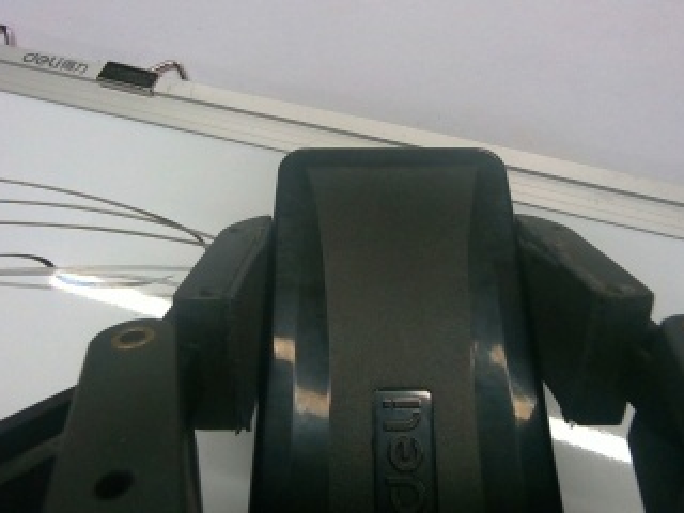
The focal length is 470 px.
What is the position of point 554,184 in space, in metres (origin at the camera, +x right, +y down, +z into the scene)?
(0.062, -0.021, 0.134)

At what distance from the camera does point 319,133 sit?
0.141 m

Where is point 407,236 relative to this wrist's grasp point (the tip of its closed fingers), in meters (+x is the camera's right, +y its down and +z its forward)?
(-0.001, -0.012, -0.029)

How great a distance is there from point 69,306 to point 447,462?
0.331 ft

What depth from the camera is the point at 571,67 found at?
0.166 metres

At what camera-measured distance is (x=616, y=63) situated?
0.549 feet

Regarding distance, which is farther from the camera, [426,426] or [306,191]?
[306,191]

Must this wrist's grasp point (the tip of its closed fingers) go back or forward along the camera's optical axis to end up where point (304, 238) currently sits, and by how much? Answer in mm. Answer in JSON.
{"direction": "back", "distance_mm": 27}

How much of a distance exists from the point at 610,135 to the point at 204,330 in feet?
0.483

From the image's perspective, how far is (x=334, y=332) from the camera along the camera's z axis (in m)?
0.075

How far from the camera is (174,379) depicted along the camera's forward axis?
0.058 meters

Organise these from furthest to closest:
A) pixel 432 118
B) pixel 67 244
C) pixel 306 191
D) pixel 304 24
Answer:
pixel 304 24 > pixel 432 118 > pixel 67 244 > pixel 306 191

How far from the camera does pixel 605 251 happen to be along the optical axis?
0.412 ft

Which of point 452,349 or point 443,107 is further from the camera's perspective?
point 443,107

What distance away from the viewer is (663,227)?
4.95 inches

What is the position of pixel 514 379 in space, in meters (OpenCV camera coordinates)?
(0.027, 0.019, 0.071)

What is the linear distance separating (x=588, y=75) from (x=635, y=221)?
0.067 m

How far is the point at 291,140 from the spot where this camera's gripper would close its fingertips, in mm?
59

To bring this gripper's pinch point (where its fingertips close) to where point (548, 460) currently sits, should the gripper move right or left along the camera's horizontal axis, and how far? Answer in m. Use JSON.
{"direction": "right", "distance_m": 0.017}

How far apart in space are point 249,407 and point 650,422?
0.193 feet

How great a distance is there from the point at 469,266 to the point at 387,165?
2.6 cm

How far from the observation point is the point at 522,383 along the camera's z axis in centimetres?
7.1

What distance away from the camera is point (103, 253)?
12.6cm

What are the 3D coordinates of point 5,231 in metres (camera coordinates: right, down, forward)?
(-0.092, -0.007, 0.128)

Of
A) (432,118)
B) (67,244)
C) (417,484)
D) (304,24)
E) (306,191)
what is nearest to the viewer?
(417,484)

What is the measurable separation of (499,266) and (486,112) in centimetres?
9.4

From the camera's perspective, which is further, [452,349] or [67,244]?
[67,244]
